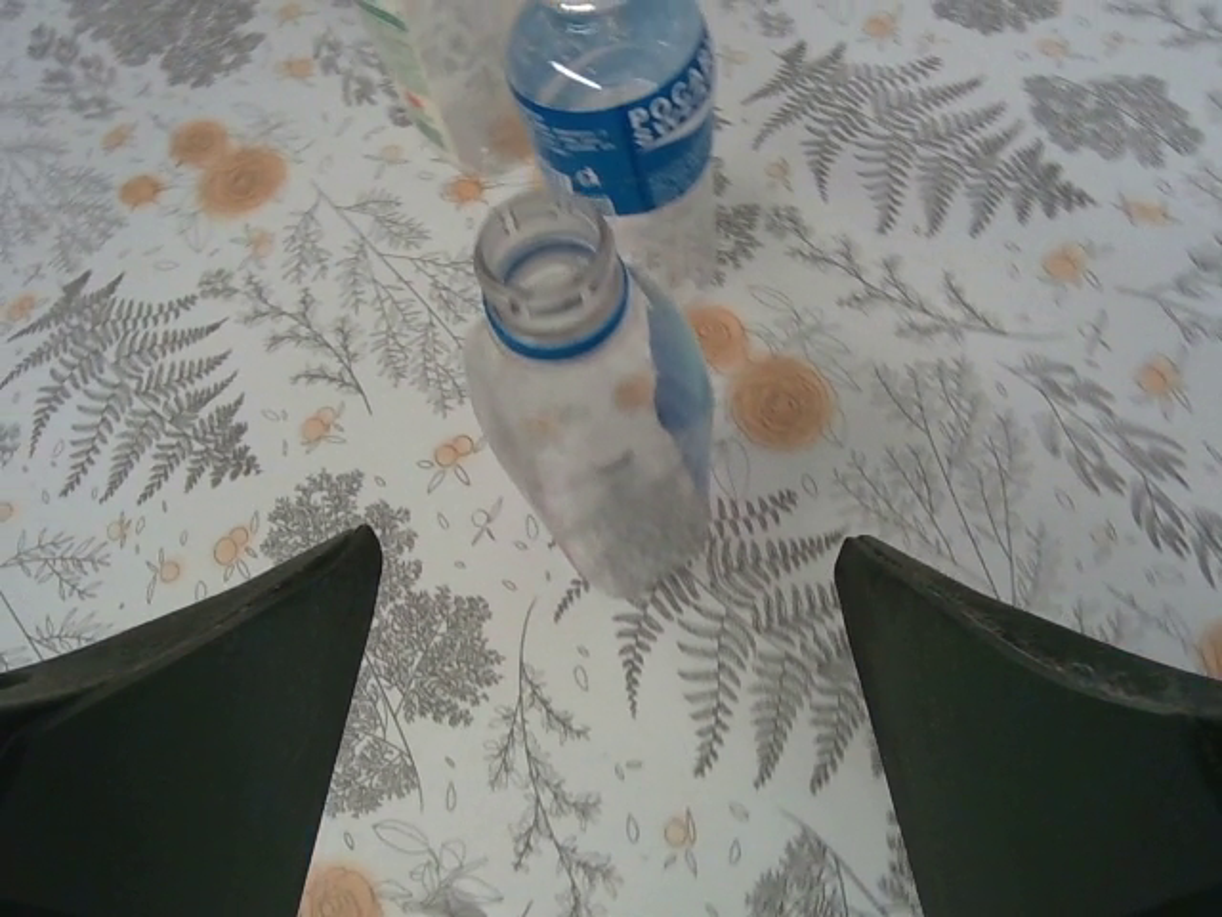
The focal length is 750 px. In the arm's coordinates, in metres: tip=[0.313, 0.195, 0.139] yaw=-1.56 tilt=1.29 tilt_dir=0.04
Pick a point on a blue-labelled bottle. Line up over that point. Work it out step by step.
Blue-labelled bottle: at (613, 77)
Going straight down, the gripper lands at: (650, 658)
Offset right in the picture ≈ 0.000 m
Offset up in the picture ≈ 0.138 m
Picture right, in the arm's axes = (cos(yaw), sin(yaw)) = (cos(-1.56), sin(-1.56)) = (0.011, -1.000)
Picture up, in the arm's axes = (-sin(yaw), cos(yaw)) = (1.000, 0.011)
Move = offset right · picture right + offset up · picture up = 0.000 · (0.011, -1.000) + 0.138 · (1.000, 0.011) = (0.138, 0.002) m
Goal = tip + move = (0.313, 0.195) + (0.138, 0.002) = (0.451, 0.197) m
Length of the move = √(0.138² + 0.002²) = 0.138 m
Lined up before moving (within 0.02 m)? 0.138 ≥ 0.02, so no
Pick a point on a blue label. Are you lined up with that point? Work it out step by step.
Blue label: at (638, 153)
Going straight down, the gripper lands at: (650, 658)
Offset right in the picture ≈ 0.005 m
Offset up in the picture ≈ 0.132 m
Picture right, in the arm's axes = (cos(yaw), sin(yaw)) = (cos(-1.56), sin(-1.56)) = (0.011, -1.000)
Picture up, in the arm's axes = (-sin(yaw), cos(yaw)) = (1.000, 0.011)
Move = offset right · picture right + offset up · picture up = 0.005 · (0.011, -1.000) + 0.132 · (1.000, 0.011) = (0.132, -0.004) m
Goal = tip + move = (0.313, 0.195) + (0.132, -0.004) = (0.445, 0.191) m
Length of the move = √(0.132² + (-0.004)²) = 0.132 m
Lined up (within 0.02 m)? 0.132 ≥ 0.02, so no
